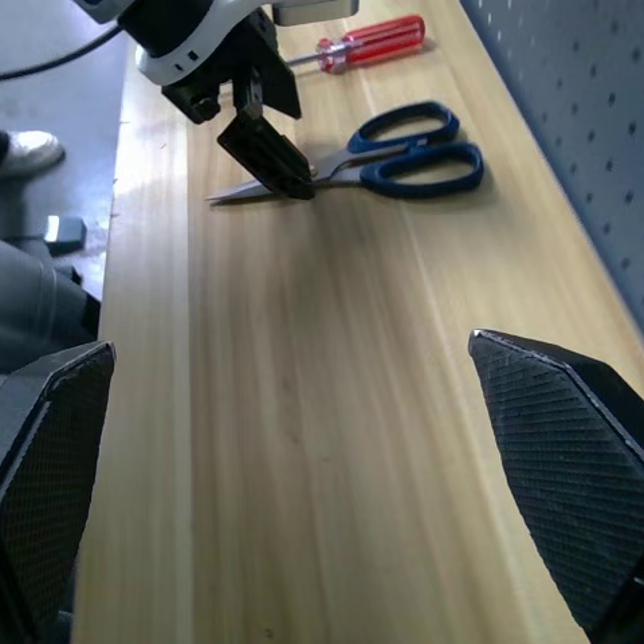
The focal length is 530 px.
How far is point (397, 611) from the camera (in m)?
0.22
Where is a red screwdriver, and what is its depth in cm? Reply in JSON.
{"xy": [366, 42], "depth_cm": 40.5}
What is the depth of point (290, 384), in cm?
27.4
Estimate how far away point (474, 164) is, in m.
0.33
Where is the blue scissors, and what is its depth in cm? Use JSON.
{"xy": [395, 152], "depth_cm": 35.0}
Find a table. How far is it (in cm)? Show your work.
Location: (358, 404)
Endpoints: (102, 322), (632, 322)
Size in pixels = 632 - 102 = 530 px
Physical size: about 28.4 cm
Distance from the camera = focal length * physical size / size in pixels = 530 * 28.4 / 530 = 28.4 cm
